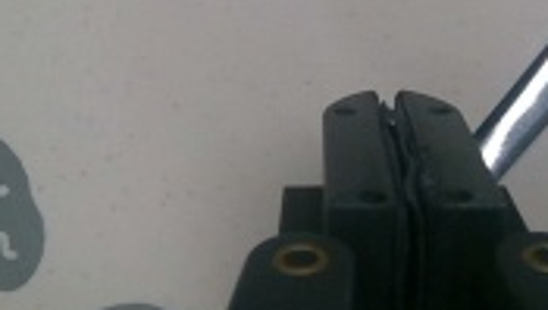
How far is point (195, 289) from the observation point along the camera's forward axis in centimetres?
11.1

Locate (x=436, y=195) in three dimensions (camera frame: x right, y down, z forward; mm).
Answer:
(18, 5, 76)

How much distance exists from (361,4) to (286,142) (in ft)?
0.105

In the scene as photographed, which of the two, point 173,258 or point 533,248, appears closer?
point 533,248

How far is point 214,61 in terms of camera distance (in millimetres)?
127

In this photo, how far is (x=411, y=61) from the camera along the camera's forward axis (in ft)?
0.405

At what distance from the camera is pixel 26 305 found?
0.369 feet

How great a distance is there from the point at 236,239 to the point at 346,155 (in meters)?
0.035

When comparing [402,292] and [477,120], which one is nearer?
[402,292]

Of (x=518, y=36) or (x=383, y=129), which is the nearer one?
(x=383, y=129)

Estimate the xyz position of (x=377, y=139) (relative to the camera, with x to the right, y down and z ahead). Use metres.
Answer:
(0.014, -0.002, 0.088)

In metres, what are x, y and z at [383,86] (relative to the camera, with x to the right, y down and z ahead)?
(0.020, -0.013, 0.122)

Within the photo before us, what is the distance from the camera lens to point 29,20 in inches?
5.27

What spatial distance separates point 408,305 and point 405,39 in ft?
0.202

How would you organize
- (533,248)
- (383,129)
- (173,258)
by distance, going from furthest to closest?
(173,258) → (383,129) → (533,248)

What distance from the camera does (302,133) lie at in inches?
4.72

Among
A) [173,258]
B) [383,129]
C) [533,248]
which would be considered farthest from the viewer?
[173,258]

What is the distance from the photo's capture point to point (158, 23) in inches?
5.16

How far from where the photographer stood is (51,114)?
0.125 m

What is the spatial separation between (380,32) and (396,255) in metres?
0.061

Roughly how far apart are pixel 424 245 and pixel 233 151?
51 mm

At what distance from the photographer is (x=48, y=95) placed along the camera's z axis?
0.127 meters

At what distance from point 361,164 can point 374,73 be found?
44mm
